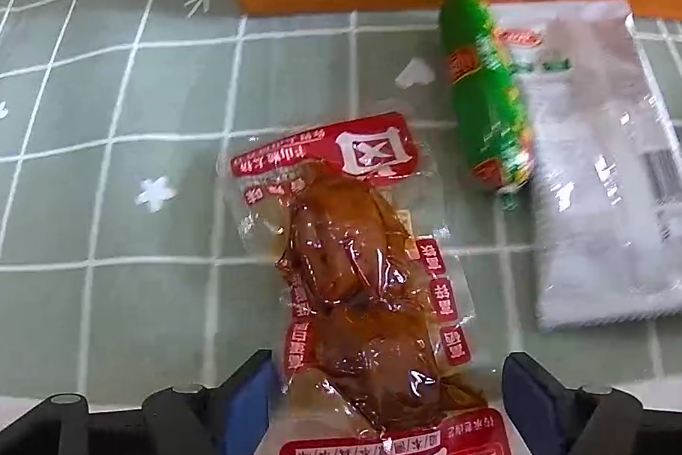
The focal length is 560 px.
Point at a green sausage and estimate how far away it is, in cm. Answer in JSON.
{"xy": [486, 101], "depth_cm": 18.2}
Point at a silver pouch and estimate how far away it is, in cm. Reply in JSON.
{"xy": [605, 168], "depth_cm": 18.2}
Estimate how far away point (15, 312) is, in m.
0.17
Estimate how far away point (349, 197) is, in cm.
16.3
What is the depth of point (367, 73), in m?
0.21
